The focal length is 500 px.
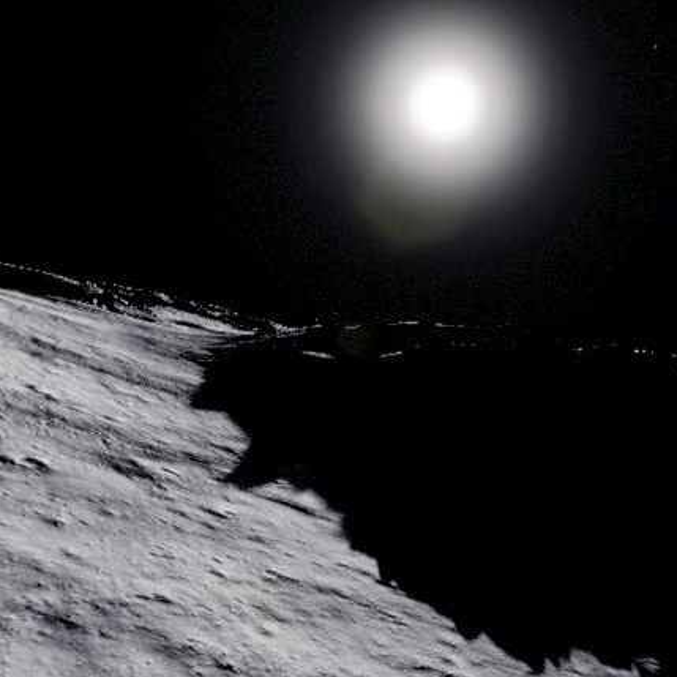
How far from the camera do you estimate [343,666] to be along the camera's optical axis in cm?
918

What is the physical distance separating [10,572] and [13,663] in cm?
277

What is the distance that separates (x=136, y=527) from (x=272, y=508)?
5307mm

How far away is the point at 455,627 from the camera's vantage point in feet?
38.1

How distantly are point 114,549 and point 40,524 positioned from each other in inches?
78.9

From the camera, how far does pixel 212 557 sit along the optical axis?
12.4 metres

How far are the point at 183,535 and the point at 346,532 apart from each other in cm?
566

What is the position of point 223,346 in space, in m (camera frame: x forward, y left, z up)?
(62.80, 14.39, -1.64)

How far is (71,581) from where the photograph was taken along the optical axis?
31.8 feet

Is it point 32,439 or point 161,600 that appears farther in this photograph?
point 32,439

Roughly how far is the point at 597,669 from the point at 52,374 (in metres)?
29.1

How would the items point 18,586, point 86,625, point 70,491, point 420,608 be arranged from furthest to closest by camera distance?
1. point 70,491
2. point 420,608
3. point 18,586
4. point 86,625

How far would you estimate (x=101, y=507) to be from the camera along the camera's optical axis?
44.8 feet

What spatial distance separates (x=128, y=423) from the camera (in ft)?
77.5

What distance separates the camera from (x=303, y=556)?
13.9 meters

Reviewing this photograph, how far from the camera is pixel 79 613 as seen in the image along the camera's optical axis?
8781mm

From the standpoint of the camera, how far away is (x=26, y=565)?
32.3ft

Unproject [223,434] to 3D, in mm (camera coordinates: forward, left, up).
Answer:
(27048, 6338, -5521)

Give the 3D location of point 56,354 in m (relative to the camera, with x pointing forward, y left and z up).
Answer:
(35.30, 19.95, -1.46)

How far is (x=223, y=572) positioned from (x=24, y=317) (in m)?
44.4

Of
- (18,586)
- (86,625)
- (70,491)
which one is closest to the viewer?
(86,625)

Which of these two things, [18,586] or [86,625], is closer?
[86,625]
